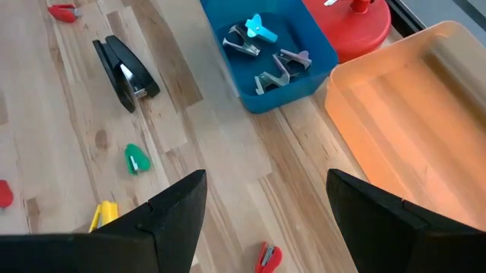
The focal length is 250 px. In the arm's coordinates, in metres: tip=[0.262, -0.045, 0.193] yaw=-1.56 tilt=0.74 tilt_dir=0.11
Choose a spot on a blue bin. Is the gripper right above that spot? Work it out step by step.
Blue bin: pixel (265, 56)
Spot straight below the gripper: (271, 214)
Error right in the image ≈ -0.003 m
Error up in the image ≈ 0.229 m
Image right, in the arm's axes = (cos(yaw), sin(yaw)) = (cos(-1.56), sin(-1.56)) = (0.011, -1.000)
Image up, in the arm's axes = (-sin(yaw), cos(yaw)) = (1.000, 0.011)
Move = error right × image right + error up × image up = -0.003 × (0.011, -1.000) + 0.229 × (1.000, 0.011) = (0.229, 0.006) m
Goal = tip + move = (0.262, -0.045) + (0.229, 0.006) = (0.491, -0.039) m
Length of the move = √(0.229² + 0.006²) = 0.229 m
Lined up (within 0.02 m)? 0.229 ≥ 0.02, so no
